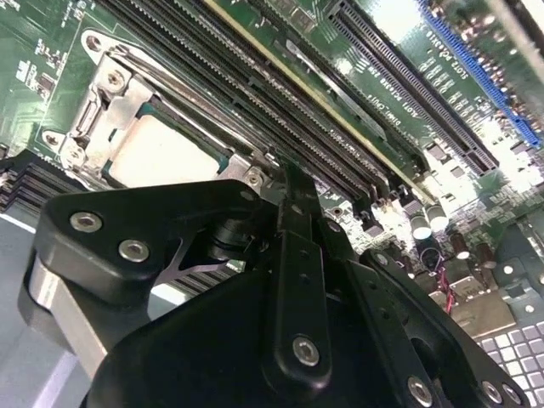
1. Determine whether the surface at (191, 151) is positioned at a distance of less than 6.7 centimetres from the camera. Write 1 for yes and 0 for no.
0
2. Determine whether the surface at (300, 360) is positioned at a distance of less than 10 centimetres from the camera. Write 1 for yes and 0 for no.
1
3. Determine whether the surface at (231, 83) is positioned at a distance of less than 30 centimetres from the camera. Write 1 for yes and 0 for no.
1
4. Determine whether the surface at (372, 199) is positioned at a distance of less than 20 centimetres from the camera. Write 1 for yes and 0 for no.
1
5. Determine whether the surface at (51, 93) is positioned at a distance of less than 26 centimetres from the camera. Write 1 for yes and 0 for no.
1
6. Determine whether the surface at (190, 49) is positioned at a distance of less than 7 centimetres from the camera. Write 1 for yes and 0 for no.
0
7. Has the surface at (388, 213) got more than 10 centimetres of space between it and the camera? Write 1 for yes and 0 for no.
1
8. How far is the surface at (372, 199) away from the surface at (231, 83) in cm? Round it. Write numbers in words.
eight centimetres
